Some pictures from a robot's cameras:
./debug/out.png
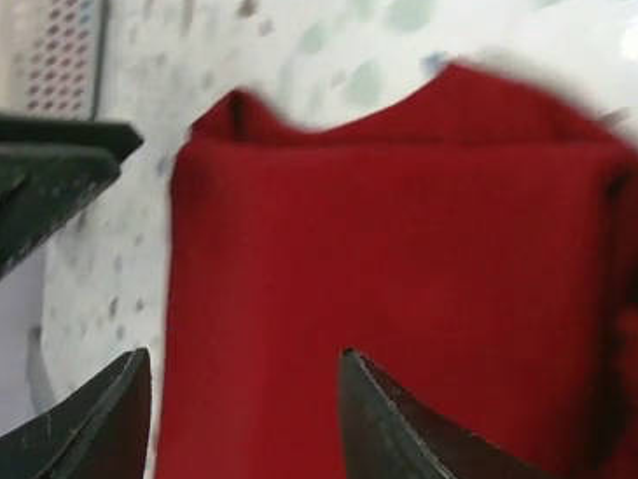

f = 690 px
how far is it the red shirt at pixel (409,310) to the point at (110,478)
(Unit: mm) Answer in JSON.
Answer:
{"answer_mm": 115}
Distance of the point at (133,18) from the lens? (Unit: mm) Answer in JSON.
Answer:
{"answer_mm": 487}
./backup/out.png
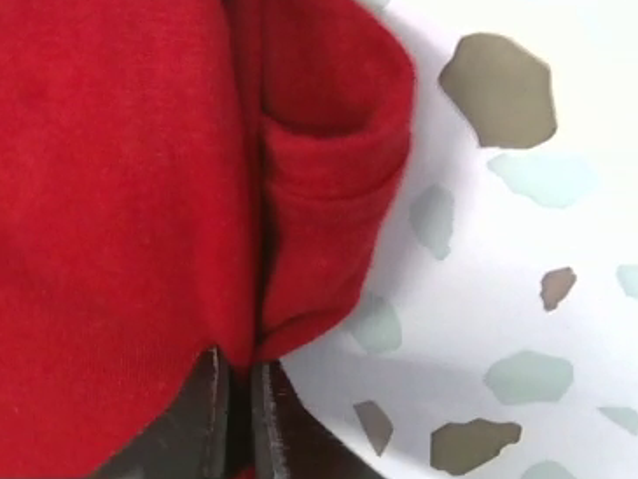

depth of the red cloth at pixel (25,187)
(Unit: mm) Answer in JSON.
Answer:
{"answer_mm": 136}
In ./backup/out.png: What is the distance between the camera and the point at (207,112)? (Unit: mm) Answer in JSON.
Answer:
{"answer_mm": 119}
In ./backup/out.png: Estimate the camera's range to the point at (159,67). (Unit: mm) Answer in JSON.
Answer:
{"answer_mm": 120}
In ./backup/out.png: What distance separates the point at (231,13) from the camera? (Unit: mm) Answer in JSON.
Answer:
{"answer_mm": 119}
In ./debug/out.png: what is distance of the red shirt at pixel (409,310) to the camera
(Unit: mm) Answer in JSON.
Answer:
{"answer_mm": 200}
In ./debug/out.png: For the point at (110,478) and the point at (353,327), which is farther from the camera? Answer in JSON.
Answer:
{"answer": "point at (353,327)"}
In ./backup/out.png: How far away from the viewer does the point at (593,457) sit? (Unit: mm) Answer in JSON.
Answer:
{"answer_mm": 135}
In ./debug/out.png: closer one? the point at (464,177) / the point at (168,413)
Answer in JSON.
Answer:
{"answer": "point at (464,177)"}
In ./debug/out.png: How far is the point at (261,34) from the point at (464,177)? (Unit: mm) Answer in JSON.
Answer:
{"answer_mm": 171}
